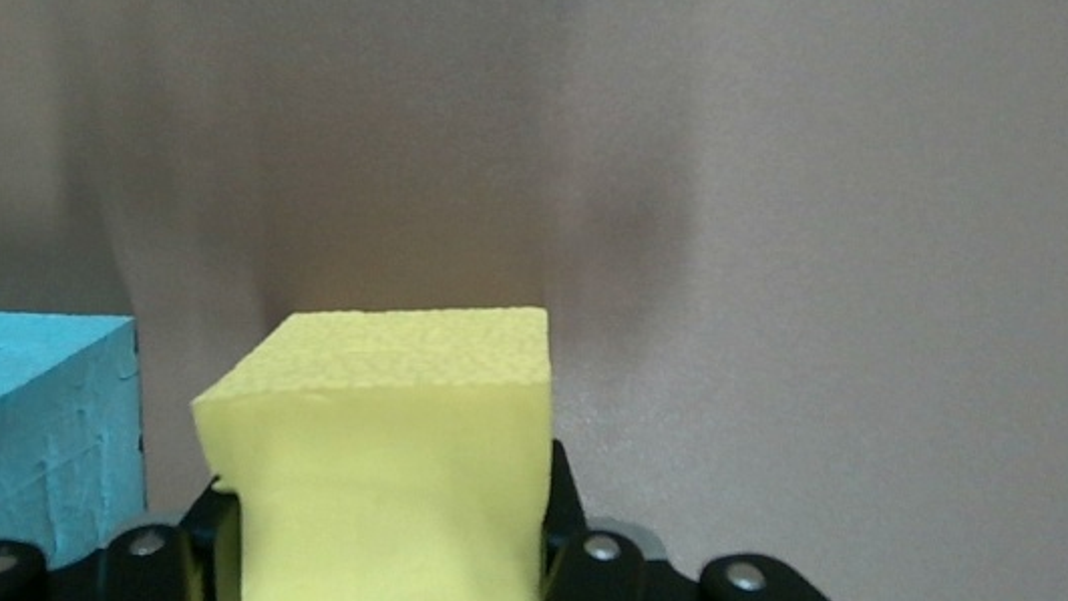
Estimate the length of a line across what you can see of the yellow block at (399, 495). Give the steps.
Real size ≈ 4.9 cm
Edges: (240, 495), (546, 495)
Size in the image = 546 - 240 = 306 px
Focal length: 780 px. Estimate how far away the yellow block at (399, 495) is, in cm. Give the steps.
Distance = focal length * real size / size in the image = 780 * 4.9 / 306 = 12.5 cm
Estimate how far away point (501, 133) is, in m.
0.17
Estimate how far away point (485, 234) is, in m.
0.18
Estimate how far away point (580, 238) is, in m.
0.18
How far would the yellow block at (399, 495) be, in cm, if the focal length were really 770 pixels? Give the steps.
Distance = focal length * real size / size in the image = 770 * 4.9 / 306 = 12.3 cm
